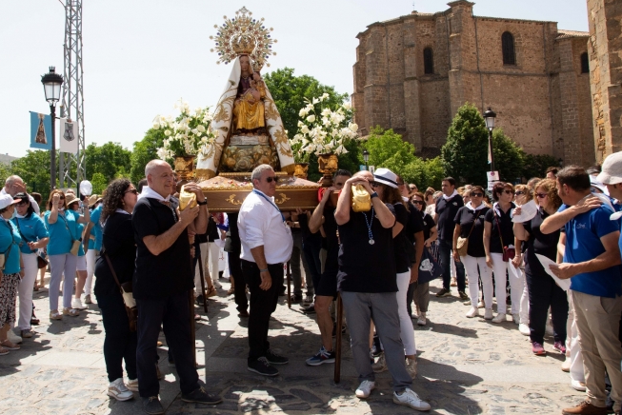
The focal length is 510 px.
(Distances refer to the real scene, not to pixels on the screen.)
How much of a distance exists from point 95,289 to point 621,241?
14.5ft

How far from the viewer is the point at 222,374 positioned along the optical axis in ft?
17.9

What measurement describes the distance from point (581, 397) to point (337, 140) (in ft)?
14.8

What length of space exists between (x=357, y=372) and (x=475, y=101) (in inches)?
1955

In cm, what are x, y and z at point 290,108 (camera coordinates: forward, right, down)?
(4128, -170, -803)

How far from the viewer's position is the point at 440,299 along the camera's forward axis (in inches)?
379

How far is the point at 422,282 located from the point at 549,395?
8.66ft

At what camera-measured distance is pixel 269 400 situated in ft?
15.5

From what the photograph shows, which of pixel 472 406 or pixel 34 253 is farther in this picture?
pixel 34 253

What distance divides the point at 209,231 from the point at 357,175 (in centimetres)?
515

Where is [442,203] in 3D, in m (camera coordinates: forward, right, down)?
(10.02, 2.60, -0.09)

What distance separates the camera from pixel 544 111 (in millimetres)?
52628

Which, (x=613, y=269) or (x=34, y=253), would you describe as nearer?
(x=613, y=269)

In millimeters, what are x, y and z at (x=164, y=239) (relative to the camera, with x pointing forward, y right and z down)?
(4326, -1247, 271)

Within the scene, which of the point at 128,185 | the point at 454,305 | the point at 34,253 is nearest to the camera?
the point at 128,185

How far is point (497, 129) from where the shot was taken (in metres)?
47.0

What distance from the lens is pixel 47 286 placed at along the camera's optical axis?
11841 mm

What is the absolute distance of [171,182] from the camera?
468cm

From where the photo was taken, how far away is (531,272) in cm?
607

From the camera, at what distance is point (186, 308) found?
470 cm

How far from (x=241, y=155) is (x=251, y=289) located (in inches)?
96.3

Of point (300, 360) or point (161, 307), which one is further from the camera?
point (300, 360)

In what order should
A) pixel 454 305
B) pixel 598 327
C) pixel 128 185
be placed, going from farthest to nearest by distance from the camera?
pixel 454 305 > pixel 128 185 > pixel 598 327
